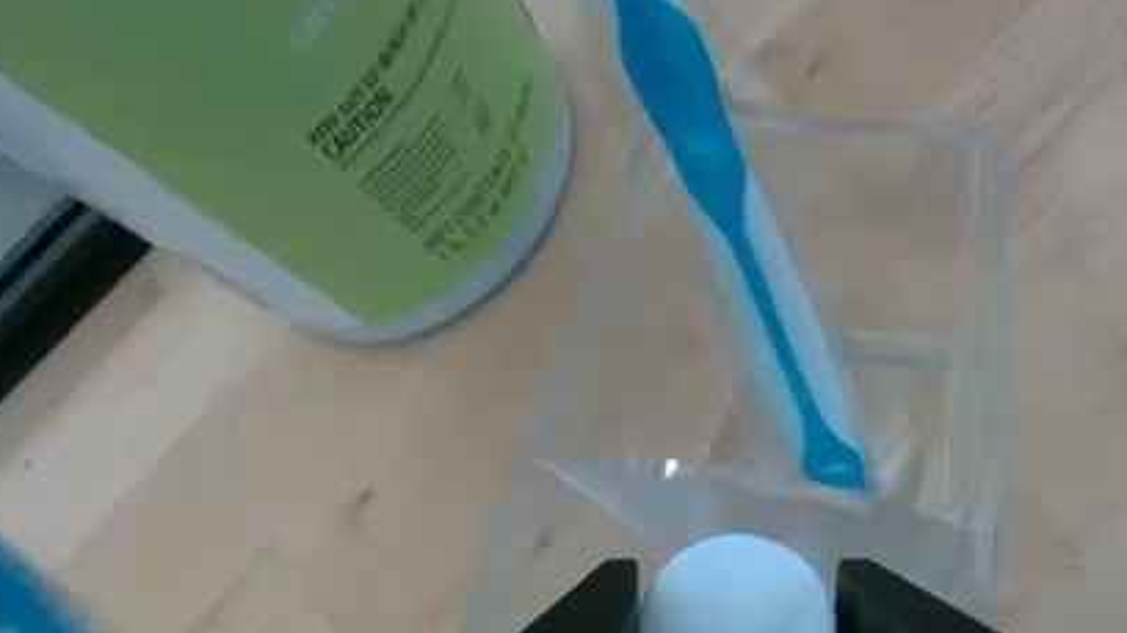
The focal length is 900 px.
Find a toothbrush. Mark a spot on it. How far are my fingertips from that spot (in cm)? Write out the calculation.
Where the fingertips would meet: pixel (733, 591), depth ~ 11.0 cm
Toothbrush: pixel (799, 382), depth ~ 15.8 cm
Forward = object depth - fingertip depth = 15.8 - 11.0 = 4.8 cm
Right of the fingertips ~ 1.6 cm
Down from the fingertips ~ -2.8 cm
Straight-line distance = sqrt(forward**2 + right**2 + down**2) = sqrt(4.8**2 + 1.6**2 + (-2.8)**2) = 5.8 cm
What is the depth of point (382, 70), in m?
0.167
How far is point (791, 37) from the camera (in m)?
0.229
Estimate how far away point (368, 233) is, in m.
0.193
